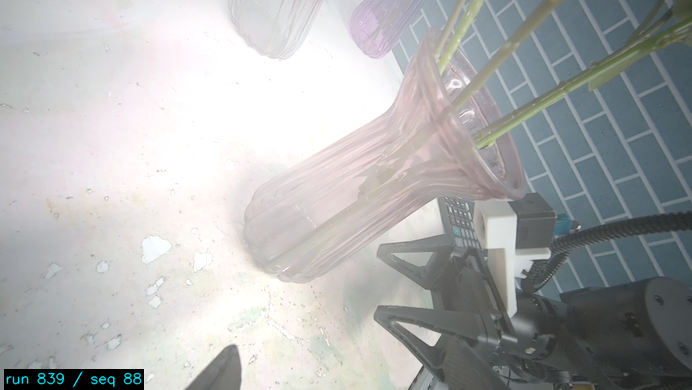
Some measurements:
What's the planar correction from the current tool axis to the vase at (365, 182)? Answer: 0.017 m right, 0.015 m up
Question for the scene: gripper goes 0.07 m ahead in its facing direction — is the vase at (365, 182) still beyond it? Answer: yes
